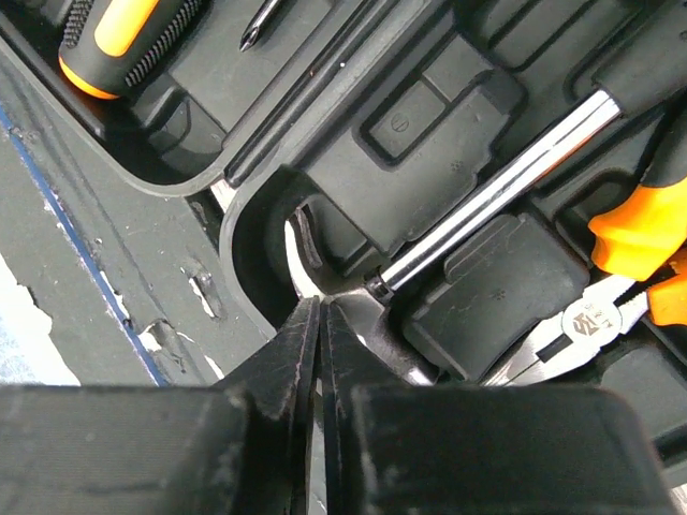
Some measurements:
Check whether the point at (215, 197) lies at a greater depth than the point at (597, 358). Write 1 for yes and 0 for no.
1
need distance the point at (257, 32) to the point at (301, 353)
The segment joining the point at (257, 32) and the point at (301, 353) has a length of 102 millimetres.
At what distance from the camera does the point at (301, 353) appear?
The point at (301, 353) sits 97 millimetres from the camera.
When you look at this photo, can you tell me which of the two, the point at (79, 118) or the point at (614, 237), is positioned farther away from the camera that took it?
From the camera's viewpoint, the farther of the point at (79, 118) and the point at (614, 237) is the point at (79, 118).
How far back from the lens is the point at (664, 256)?
The camera is separated from the point at (664, 256) by 122 millimetres.
Distance of the point at (257, 32) from the lens?
The camera's distance to the point at (257, 32) comes out to 143 millimetres.
What is the distance between the point at (79, 118) and the point at (664, 256), measured point to point?
A string stretched from the point at (79, 118) to the point at (664, 256) would measure 182 millimetres.
